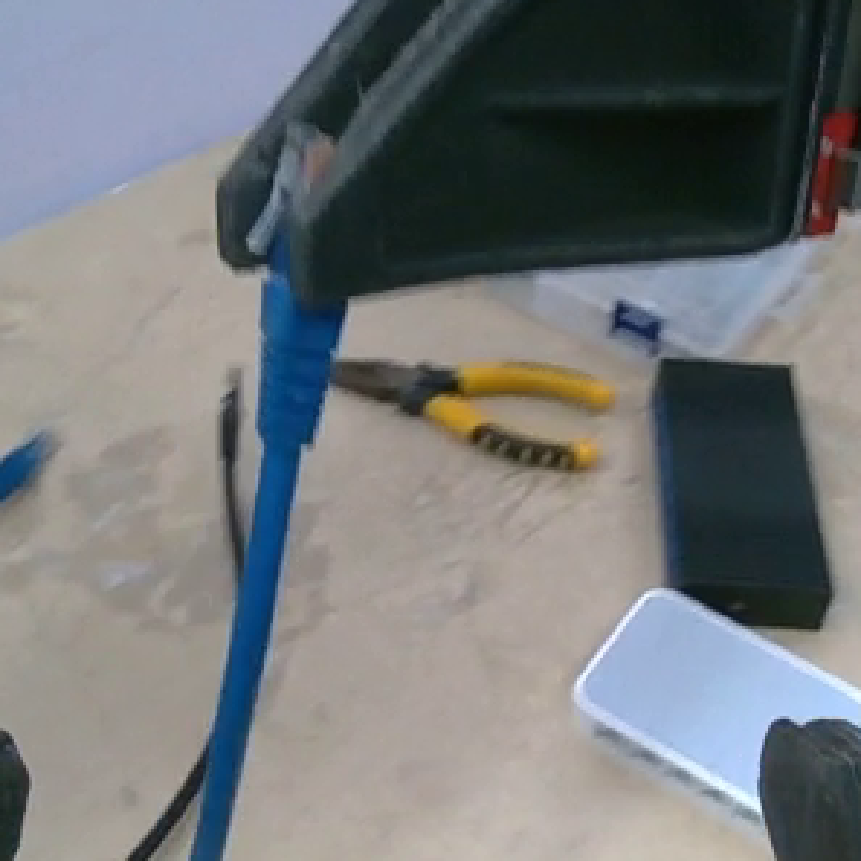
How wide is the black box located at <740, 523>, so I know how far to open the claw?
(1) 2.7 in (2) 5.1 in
(1)
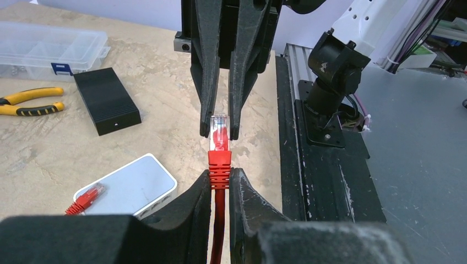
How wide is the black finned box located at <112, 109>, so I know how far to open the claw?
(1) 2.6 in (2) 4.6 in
(1)
